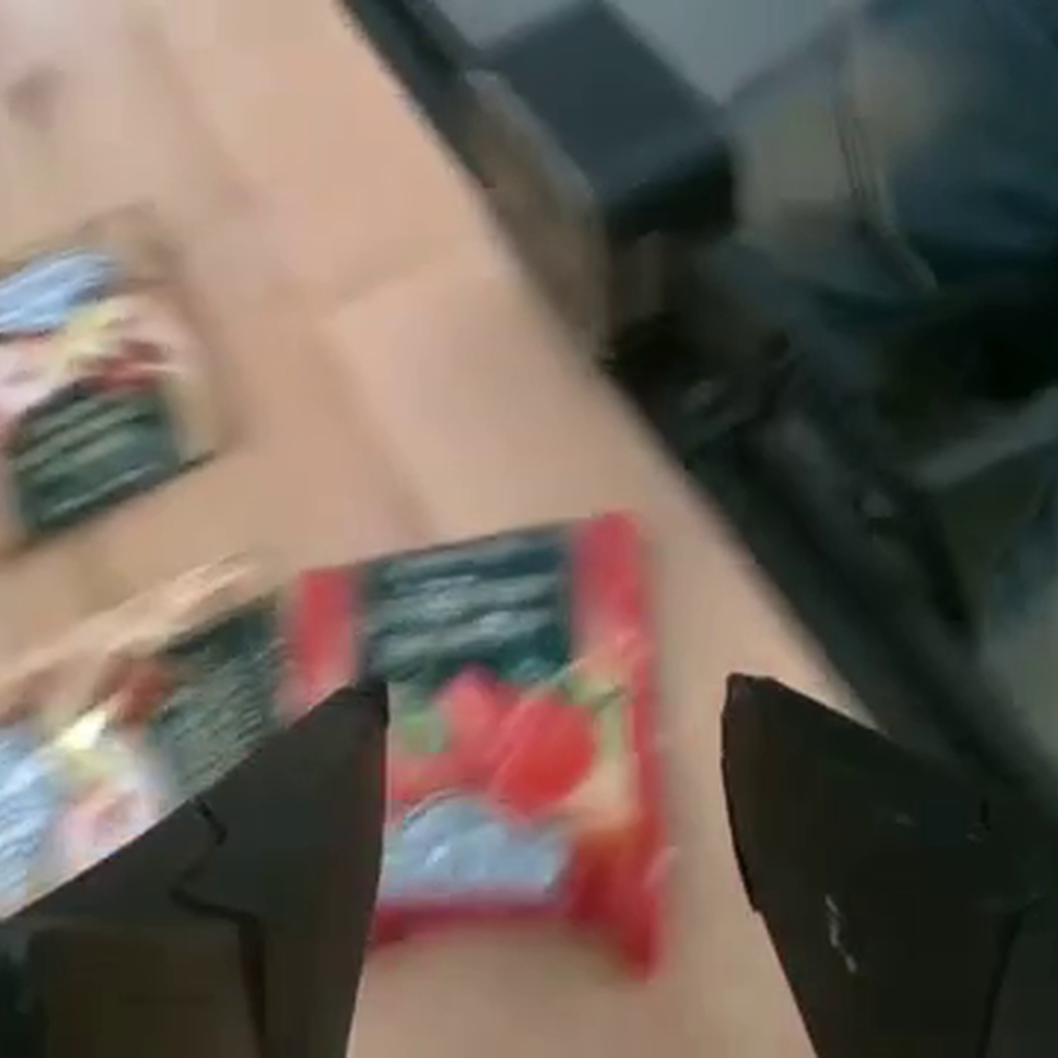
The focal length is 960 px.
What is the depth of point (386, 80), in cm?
24.2
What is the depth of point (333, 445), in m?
0.201
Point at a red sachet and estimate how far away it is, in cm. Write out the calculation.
Location: (495, 721)
Opposite edges: (457, 542), (489, 923)
Apparent size = sqrt((489 - 457)**2 + (923 - 542)**2) = 382 px
Physical size ~ 6.7 cm
Depth = focal length * physical size / apparent size = 960 * 6.7 / 382 = 16.8 cm
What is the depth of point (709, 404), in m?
0.176
